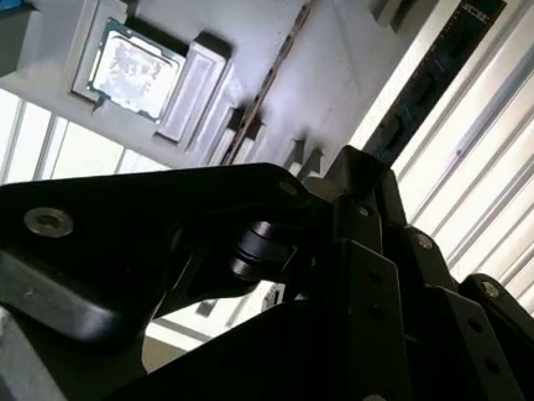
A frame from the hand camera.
Q: For the square silver processor near [135, 74], is its width over 0.07 metres?
1: Yes 2: No
A: 2: No
